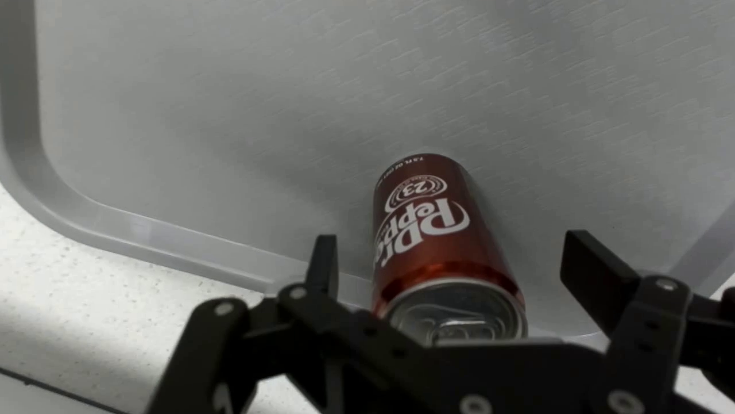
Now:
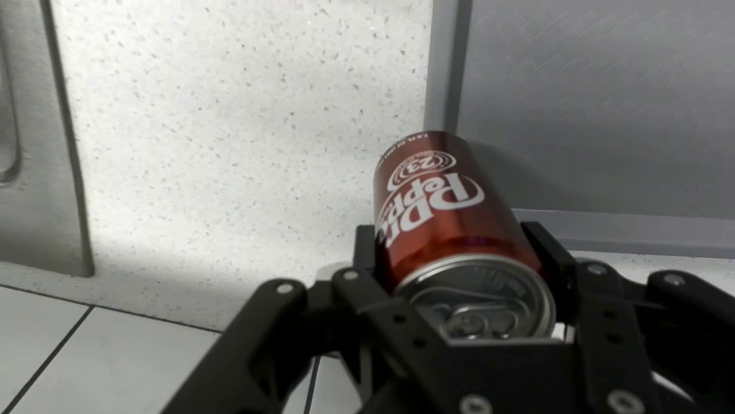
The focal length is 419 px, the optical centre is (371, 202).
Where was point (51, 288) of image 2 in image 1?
out of view
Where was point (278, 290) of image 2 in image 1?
on the gripper
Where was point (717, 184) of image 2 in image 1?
[323, 233]
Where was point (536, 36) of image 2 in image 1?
[114, 17]
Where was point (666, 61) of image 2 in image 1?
[253, 88]
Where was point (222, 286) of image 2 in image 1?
out of view
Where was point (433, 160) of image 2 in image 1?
moved
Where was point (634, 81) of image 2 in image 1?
[225, 100]
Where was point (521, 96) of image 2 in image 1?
[108, 81]
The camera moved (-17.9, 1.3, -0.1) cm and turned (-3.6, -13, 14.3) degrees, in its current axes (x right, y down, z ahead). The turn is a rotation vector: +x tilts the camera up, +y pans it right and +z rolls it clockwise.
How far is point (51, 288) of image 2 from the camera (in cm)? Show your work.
In image 1: out of view, so can't triangulate
Estimated depth ≈ 36.4 cm
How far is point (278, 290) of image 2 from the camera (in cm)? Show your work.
In image 1: it moves with the camera, so can't triangulate
Estimated depth ≈ 11.6 cm
